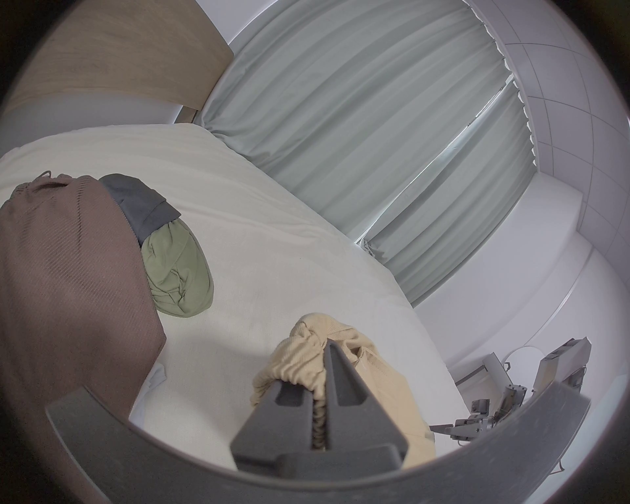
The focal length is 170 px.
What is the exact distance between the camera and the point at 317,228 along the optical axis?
0.877m

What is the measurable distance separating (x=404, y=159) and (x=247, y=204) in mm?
1107

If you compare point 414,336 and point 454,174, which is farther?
point 454,174

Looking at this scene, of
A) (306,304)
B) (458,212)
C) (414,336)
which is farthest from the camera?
(458,212)

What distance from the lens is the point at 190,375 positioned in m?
0.133

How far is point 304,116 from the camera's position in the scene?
0.819 meters

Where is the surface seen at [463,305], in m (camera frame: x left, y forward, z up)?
(-1.686, 1.495, -0.607)

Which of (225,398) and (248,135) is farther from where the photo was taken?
(248,135)

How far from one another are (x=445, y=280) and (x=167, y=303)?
2401mm

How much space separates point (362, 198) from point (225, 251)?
3.556 ft

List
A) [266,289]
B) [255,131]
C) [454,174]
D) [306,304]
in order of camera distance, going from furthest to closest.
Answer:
[454,174] → [255,131] → [306,304] → [266,289]

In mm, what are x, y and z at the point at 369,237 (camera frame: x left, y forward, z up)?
(-459, 1388, 124)

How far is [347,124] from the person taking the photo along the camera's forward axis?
87.9 centimetres

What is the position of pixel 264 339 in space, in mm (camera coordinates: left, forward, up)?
(76, 237, -133)

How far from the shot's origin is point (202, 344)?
0.169 meters

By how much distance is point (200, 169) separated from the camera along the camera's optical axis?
44.1cm

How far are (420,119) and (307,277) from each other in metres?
1.295

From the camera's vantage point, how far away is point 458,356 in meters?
1.312

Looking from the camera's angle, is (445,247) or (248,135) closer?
(248,135)

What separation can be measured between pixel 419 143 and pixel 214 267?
4.566 ft

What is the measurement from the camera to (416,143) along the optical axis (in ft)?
3.139

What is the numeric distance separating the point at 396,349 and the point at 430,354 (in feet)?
1.453

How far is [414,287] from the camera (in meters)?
1.755
